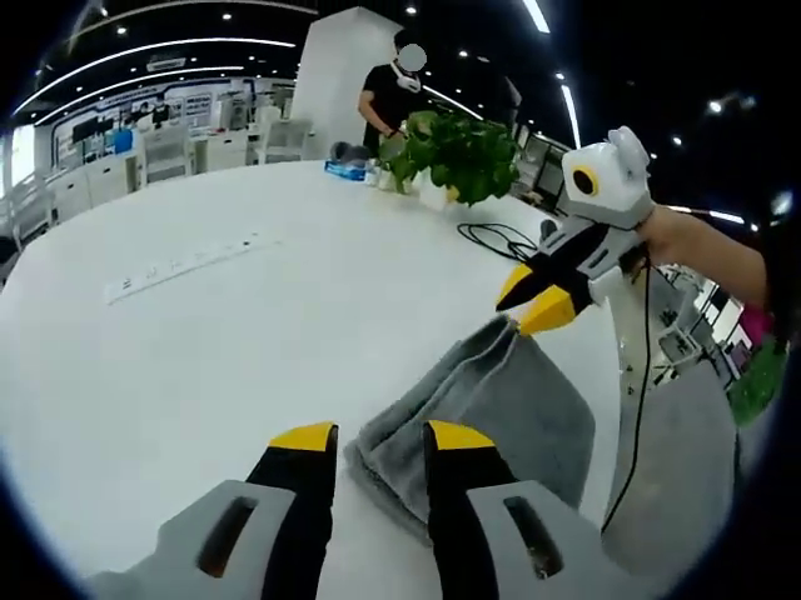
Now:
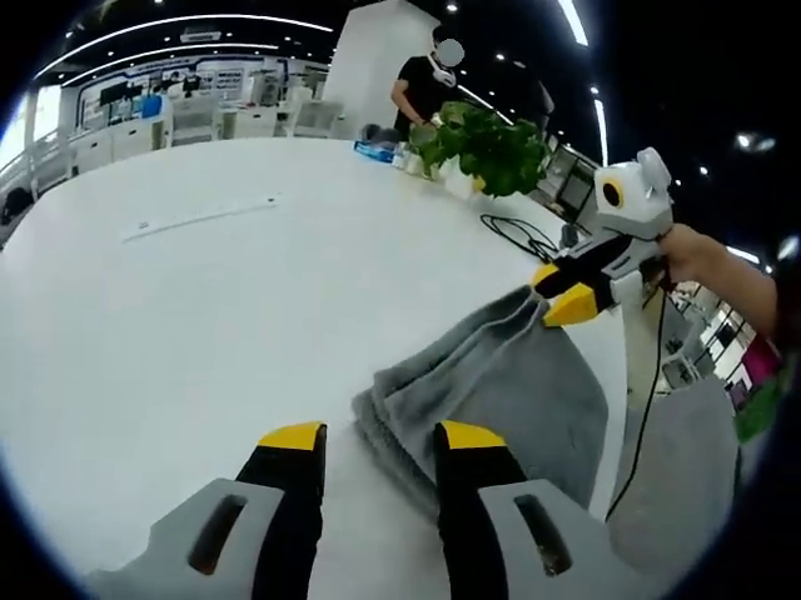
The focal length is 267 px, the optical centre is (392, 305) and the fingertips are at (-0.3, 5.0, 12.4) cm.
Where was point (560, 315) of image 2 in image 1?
[536, 323]
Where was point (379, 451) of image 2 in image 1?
[372, 493]
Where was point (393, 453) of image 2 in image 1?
[384, 494]
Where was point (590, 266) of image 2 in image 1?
[565, 264]
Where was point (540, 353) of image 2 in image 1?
[520, 381]
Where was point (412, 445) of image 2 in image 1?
[400, 489]
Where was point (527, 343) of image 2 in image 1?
[507, 372]
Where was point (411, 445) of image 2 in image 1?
[399, 489]
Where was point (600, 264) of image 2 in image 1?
[575, 261]
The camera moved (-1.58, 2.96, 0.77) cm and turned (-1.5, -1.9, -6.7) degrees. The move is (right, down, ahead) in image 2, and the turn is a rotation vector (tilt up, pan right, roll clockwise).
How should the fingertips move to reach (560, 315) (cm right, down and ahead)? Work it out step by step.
In image 1: (536, 323)
Lens distortion: too large to triangulate
Estimated depth ≈ 19.1 cm
Right of the camera ≈ 14.0 cm
Down from the camera ≈ 0.9 cm
From the fingertips = (right, down, depth) - fingertips = (14.0, 0.9, 19.1) - (-0.3, 5.0, 12.4) = (14.3, -4.1, 6.7) cm
Is that point where the fingertips would close? no
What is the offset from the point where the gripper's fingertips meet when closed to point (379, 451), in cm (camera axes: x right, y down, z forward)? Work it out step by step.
In image 1: (372, 493)
Lens distortion: too large to triangulate
Estimated depth ≈ 14.9 cm
Right of the camera ≈ -0.8 cm
Down from the camera ≈ 9.2 cm
From the fingertips = (right, down, depth) - fingertips = (-0.8, 9.2, 14.9) - (-0.3, 5.0, 12.4) = (-0.5, 4.2, 2.5) cm
Is that point where the fingertips would close? no
